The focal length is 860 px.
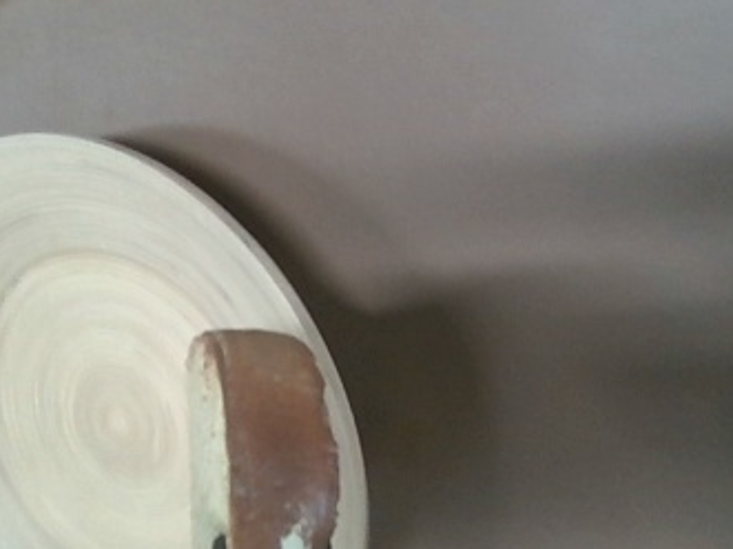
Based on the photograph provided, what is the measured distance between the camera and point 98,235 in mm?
394

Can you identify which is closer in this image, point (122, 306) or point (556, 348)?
point (556, 348)

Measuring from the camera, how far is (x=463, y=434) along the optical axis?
36.0 cm

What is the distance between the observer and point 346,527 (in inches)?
13.21

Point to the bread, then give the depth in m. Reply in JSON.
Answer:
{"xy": [264, 452], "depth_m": 0.148}

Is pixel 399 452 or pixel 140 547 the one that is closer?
pixel 399 452

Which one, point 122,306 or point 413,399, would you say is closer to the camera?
point 413,399

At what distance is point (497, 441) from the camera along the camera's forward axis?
354mm

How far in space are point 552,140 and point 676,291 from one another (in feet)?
0.23

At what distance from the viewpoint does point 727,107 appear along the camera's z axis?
29.2cm

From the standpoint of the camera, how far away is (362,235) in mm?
359

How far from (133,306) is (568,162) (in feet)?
0.70

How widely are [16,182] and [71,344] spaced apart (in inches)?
3.45

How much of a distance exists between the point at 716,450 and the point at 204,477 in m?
0.23

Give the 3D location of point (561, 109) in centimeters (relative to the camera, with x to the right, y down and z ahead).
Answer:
(7.1, -6.0, 31.5)

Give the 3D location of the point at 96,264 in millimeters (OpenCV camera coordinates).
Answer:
(-129, -5, 405)

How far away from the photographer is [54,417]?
447mm

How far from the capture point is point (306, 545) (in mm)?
144
